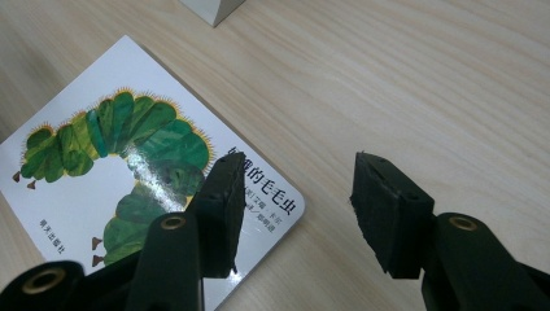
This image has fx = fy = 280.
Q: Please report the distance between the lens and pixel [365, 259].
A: 158mm
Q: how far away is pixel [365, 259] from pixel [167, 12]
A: 242mm
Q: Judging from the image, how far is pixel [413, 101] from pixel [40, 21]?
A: 323mm
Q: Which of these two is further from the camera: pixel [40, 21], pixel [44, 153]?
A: pixel [40, 21]
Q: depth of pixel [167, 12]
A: 236mm
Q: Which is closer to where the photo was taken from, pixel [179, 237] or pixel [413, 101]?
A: pixel [179, 237]
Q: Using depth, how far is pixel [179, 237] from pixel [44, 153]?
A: 198mm
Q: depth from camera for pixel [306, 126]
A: 187mm
